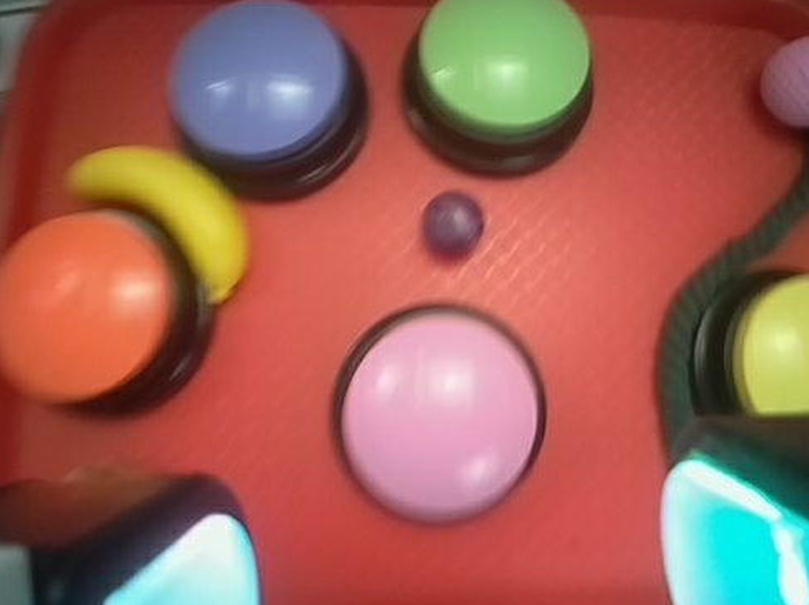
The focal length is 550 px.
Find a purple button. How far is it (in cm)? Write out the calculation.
Pixel: (262, 75)
Edge pixels: (195, 25), (340, 169)
Size in pixels = sqrt((340 - 195)^2 + (169 - 25)^2) = 204 px
Physical size: about 8.6 cm
Depth = focal length * physical size / size in pixels = 550 * 8.6 / 204 = 23.2 cm
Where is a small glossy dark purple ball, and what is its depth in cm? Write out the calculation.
Pixel: (454, 222)
Edge pixels: (452, 192), (452, 255)
Size in pixels = 255 - 192 = 63 px
Physical size: about 2.6 cm
Depth = focal length * physical size / size in pixels = 550 * 2.6 / 63 = 22.7 cm
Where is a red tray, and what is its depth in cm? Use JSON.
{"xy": [609, 405], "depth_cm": 23.8}
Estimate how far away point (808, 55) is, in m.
0.237
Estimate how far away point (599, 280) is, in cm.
24.6
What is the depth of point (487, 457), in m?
0.204
